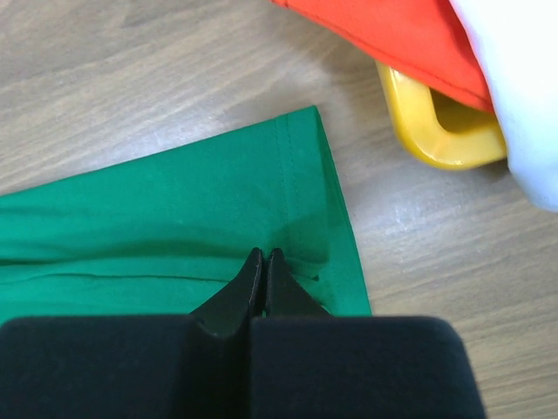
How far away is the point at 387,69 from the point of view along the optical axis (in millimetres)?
103

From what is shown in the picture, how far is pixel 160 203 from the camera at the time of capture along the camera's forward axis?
7.24 inches

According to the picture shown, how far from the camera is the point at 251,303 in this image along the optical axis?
0.294 ft

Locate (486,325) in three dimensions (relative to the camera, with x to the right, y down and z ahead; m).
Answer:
(0.116, 0.064, 0.192)

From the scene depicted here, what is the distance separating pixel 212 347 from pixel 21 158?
0.204 m

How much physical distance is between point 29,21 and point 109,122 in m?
0.060

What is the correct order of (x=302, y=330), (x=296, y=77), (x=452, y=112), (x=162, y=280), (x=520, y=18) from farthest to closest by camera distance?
(x=162, y=280), (x=296, y=77), (x=452, y=112), (x=520, y=18), (x=302, y=330)

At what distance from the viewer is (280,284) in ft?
0.337

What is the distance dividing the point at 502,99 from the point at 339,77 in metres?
0.081

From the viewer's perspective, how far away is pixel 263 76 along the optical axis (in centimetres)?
16.7

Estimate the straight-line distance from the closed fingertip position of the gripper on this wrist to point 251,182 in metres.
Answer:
0.046

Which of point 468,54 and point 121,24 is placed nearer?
point 468,54

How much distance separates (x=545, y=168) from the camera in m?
0.108

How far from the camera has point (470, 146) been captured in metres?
0.108

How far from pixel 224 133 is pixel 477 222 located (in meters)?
0.139

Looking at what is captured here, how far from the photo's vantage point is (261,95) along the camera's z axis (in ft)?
0.555

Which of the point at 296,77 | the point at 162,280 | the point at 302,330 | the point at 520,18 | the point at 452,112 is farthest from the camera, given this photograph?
the point at 162,280

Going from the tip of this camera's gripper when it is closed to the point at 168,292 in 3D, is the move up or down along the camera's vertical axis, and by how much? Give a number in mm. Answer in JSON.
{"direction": "down", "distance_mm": 27}

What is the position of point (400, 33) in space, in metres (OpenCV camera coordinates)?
(0.035, -0.052, 0.099)

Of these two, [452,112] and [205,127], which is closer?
[452,112]

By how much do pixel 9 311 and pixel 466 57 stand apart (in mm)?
270

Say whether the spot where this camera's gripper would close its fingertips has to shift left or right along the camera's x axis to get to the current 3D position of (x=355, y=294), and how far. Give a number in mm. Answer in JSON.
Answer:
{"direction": "right", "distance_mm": 47}

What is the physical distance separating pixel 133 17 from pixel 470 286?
223mm

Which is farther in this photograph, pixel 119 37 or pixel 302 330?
pixel 119 37

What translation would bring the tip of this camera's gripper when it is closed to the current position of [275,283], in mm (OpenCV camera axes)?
(4, 2, -45)

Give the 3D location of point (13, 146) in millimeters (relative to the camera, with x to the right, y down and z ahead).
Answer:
(-148, -36, 187)

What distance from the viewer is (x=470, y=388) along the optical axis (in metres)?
0.030
